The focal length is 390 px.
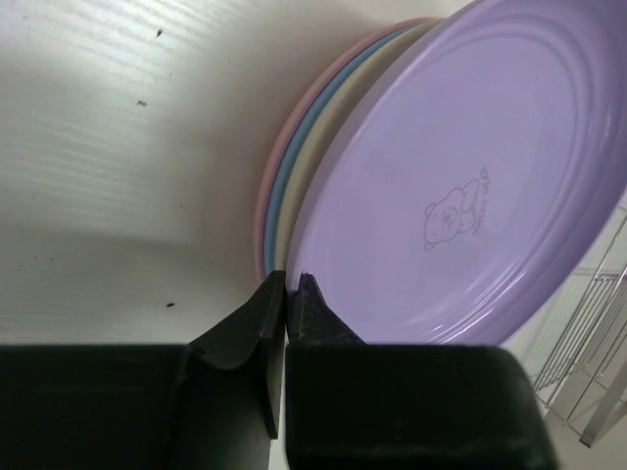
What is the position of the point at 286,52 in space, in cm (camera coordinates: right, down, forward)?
(-0.9, -8.4, 17.2)

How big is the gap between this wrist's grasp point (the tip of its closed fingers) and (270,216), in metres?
0.033

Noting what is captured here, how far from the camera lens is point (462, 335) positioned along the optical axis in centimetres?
23.5

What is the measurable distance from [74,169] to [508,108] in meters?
0.187

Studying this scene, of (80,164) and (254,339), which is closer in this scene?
(254,339)

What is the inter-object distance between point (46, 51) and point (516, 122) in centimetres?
19.6

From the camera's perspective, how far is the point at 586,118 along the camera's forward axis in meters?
0.198

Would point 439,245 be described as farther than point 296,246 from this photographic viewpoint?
Yes

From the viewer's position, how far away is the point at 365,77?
141 mm

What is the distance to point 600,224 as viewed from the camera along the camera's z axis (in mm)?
227

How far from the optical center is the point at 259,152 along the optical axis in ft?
0.607

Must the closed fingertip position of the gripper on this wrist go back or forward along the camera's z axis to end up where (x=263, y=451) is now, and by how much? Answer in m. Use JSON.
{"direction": "back", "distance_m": 0.074}

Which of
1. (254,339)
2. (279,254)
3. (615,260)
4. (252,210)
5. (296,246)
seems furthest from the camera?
(615,260)

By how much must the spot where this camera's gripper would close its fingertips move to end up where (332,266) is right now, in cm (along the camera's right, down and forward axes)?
(1.7, -0.5, 1.6)

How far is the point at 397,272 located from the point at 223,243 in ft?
0.290

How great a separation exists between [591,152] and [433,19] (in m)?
0.115

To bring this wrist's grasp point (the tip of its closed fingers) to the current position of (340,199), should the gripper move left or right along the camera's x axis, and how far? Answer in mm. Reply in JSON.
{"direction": "right", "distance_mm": 19}

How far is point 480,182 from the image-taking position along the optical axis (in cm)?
19.4

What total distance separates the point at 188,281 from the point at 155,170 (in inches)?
2.31

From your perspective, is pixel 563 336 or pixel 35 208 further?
pixel 563 336

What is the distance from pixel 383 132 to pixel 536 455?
0.133m

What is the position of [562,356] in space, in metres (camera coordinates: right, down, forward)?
(0.474, 0.218, 0.702)

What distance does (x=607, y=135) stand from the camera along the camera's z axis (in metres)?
0.205

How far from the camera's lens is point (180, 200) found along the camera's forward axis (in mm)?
172

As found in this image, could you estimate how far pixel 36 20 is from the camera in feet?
0.397

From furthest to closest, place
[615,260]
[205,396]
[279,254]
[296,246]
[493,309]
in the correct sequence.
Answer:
[615,260] > [493,309] > [279,254] > [296,246] > [205,396]

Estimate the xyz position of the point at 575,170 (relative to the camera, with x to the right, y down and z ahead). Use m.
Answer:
(0.154, -0.039, 0.217)
